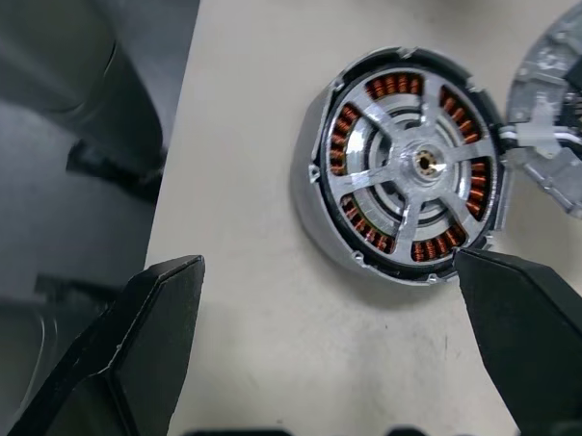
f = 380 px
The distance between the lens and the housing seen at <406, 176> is 6in.
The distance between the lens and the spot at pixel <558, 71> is 6in.
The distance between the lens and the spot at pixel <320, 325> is 6in.
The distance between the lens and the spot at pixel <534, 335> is 3in.
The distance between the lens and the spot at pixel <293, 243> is 6in.
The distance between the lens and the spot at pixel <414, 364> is 7in.
